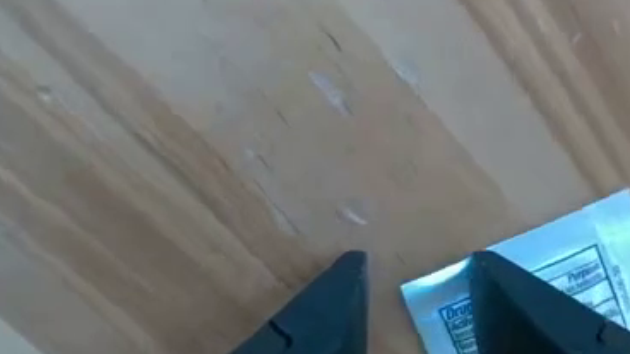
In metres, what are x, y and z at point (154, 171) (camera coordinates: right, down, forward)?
(-0.028, -0.001, 0.101)

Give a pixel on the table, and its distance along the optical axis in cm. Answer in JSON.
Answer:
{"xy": [124, 91], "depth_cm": 9.8}

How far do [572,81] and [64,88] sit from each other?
0.295 feet

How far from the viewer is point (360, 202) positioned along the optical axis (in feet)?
0.339

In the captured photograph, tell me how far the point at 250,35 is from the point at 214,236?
37mm

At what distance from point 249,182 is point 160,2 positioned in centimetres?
3.4

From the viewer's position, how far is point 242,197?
0.103 m

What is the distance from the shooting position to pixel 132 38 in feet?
0.314

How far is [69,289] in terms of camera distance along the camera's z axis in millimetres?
106

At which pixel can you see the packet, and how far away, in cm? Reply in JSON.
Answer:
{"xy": [606, 248], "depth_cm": 10.5}

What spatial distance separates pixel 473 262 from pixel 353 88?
0.126ft

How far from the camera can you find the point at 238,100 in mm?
98

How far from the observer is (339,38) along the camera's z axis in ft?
0.316

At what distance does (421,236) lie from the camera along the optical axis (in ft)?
0.345

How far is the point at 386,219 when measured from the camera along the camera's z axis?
10.4cm

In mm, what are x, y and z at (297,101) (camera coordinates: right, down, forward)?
(-3, -13, 99)
